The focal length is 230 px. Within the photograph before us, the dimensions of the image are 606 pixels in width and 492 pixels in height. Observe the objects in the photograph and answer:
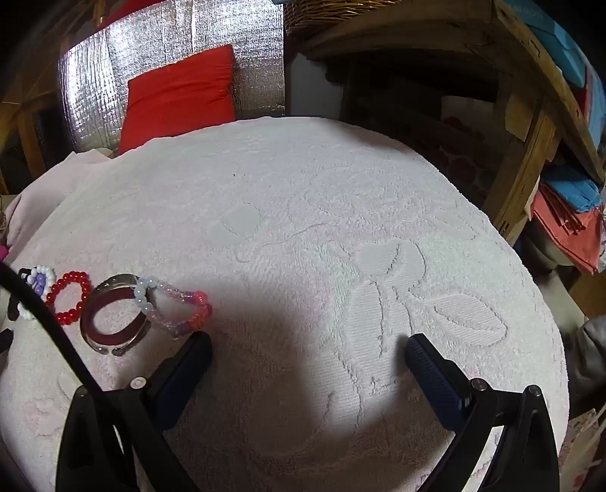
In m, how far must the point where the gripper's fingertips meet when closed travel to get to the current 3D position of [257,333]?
0.031

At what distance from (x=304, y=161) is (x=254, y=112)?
679mm

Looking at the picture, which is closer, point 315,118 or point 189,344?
point 189,344

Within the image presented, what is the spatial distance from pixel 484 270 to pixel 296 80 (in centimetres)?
87.1

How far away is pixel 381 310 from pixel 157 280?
0.140 metres

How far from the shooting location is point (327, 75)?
0.644 m

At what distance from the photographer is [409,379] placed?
0.314 feet

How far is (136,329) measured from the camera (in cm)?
10.4

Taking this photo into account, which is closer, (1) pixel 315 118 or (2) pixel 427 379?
(2) pixel 427 379

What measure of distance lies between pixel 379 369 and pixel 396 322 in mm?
29

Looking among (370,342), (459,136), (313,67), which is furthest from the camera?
(313,67)

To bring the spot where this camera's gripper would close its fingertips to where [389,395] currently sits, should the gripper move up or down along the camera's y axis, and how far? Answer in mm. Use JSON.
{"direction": "down", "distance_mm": 23}

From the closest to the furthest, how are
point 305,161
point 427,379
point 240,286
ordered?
point 427,379 → point 240,286 → point 305,161

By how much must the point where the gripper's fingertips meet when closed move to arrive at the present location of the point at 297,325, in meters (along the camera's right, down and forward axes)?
(-0.006, -0.007, -0.014)

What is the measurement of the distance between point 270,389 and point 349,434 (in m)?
0.040

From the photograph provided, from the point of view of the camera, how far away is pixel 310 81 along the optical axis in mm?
663

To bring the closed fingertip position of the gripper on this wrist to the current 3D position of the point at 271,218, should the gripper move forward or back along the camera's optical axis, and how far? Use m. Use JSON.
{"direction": "forward", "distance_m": 0.042}

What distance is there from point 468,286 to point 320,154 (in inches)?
8.68

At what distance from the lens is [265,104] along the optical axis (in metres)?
0.697

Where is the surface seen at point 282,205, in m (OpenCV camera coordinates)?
(-0.020, -0.050, 0.184)

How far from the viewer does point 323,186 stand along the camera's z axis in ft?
0.676

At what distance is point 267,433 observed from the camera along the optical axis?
0.079 m

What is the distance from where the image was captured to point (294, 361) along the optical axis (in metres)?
0.102

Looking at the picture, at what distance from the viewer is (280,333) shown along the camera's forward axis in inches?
4.41

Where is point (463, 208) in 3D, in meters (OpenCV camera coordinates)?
(0.168, -0.063, 0.204)

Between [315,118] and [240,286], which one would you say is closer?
[240,286]

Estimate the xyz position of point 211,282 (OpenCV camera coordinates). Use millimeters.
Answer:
(-57, 9, 131)
